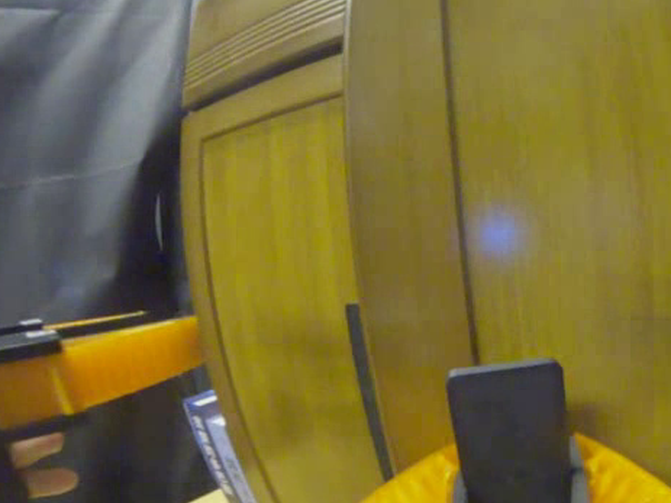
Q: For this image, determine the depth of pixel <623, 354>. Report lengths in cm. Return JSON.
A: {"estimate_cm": 13.6}
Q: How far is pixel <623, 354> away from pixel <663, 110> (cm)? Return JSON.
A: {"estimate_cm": 10.3}
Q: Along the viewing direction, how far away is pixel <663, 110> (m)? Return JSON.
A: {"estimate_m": 0.125}
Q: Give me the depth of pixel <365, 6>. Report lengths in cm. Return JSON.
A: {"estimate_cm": 13.8}
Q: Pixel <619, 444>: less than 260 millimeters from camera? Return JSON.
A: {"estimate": true}
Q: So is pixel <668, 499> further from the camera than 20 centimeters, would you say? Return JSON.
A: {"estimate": false}
